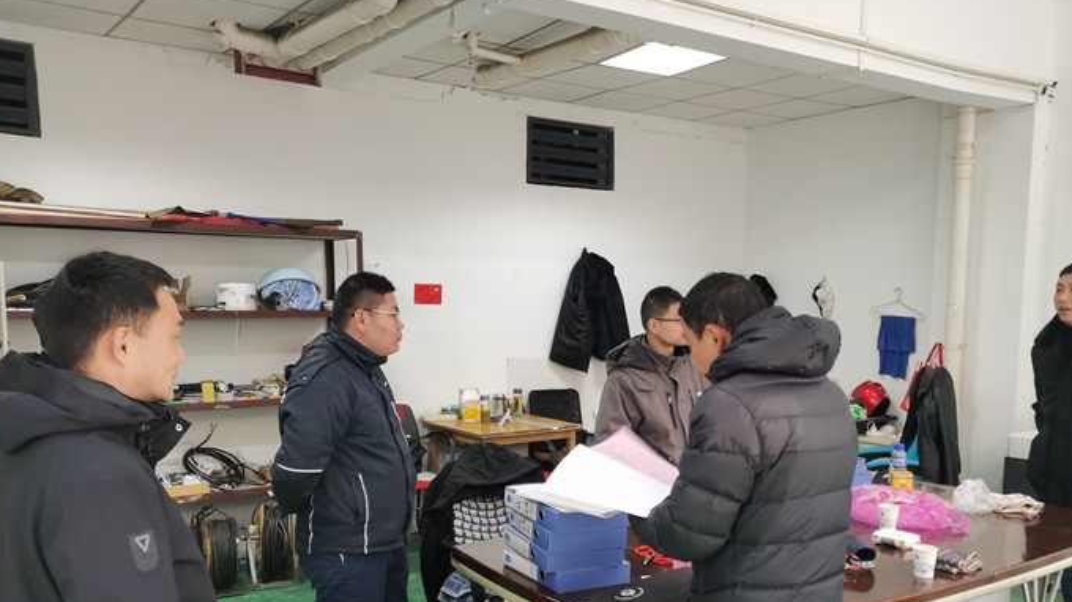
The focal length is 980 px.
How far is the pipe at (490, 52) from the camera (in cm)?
537.0
